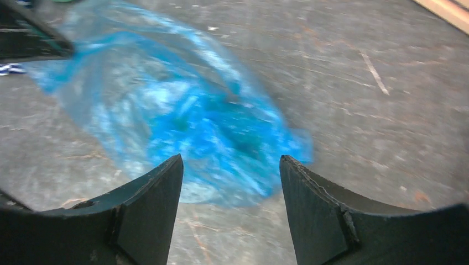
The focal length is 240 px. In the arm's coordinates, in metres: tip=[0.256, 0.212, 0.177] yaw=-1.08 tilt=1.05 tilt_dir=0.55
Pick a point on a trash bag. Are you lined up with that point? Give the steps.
Trash bag: pixel (154, 88)
Where the gripper would land if lowered straight down: (242, 165)
Gap right in the image: about -0.101 m
Gap up in the image: about 0.089 m
Image right, in the arm's axes = (cos(yaw), sin(yaw)) = (cos(-1.08), sin(-1.08)) = (0.471, -0.882)
Image up, in the arm's axes = (-sin(yaw), cos(yaw)) = (0.882, 0.471)
Move = gap right * image right + gap up * image up = -0.101 * (0.471, -0.882) + 0.089 * (0.882, 0.471) = (0.031, 0.131) m
New position = tip + move = (0.256, 0.212) + (0.031, 0.131) = (0.287, 0.343) m
Distance to move = sqrt(0.031^2 + 0.131^2) = 0.135 m
Lined up (within 0.02 m)? 0.135 >= 0.02, so no
